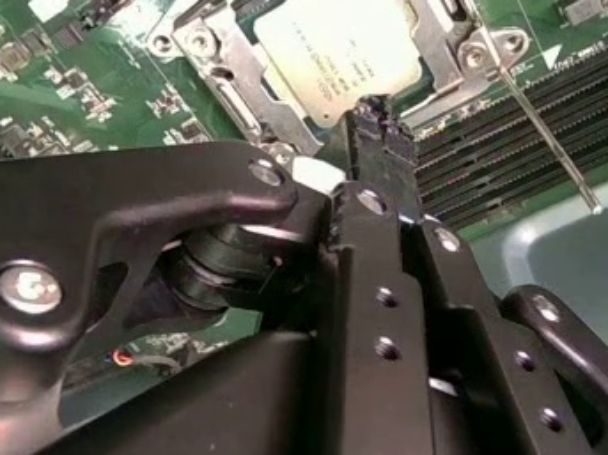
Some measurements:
> Need to know the nearer one: the point at (561, 316) or the spot located at (552, 138). Answer in JSON.
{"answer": "point at (561, 316)"}
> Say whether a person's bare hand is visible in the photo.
No, none is visible.
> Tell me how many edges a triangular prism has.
Nine edges
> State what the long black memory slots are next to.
The long black memory slots are next to the processor socket.
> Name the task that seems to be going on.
Working on a computer's processor socket
